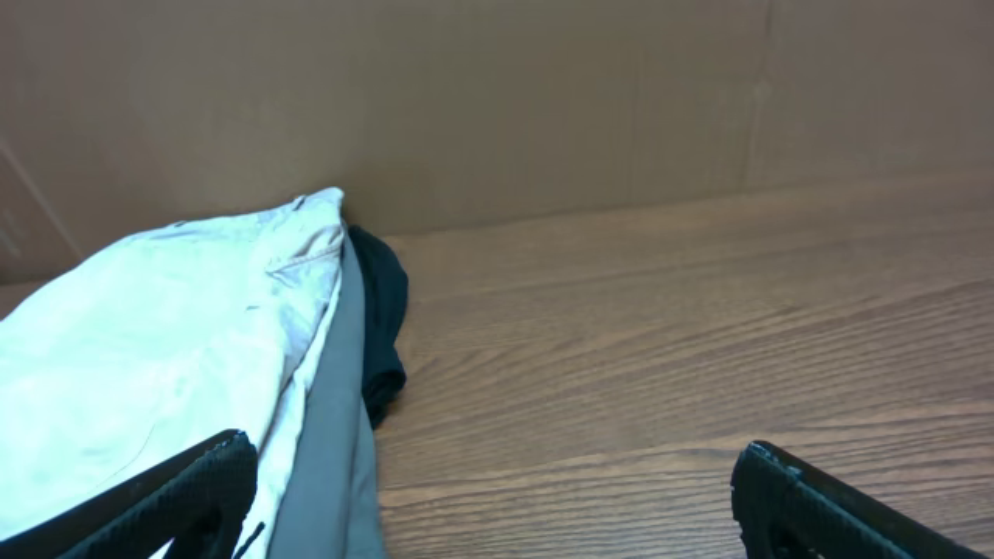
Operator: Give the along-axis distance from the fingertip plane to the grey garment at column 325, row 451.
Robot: 139mm
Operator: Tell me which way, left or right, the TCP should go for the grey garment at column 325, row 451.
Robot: left
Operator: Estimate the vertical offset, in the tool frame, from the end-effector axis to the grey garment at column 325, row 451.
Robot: down by 136mm
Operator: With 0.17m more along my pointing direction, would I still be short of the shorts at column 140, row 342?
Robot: yes
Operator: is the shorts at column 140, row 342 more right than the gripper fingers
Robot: no
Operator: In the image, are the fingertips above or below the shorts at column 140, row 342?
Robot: below
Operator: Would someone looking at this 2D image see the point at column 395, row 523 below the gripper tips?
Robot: yes
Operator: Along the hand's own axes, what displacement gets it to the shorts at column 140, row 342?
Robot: left by 259mm; down by 125mm; forward by 233mm
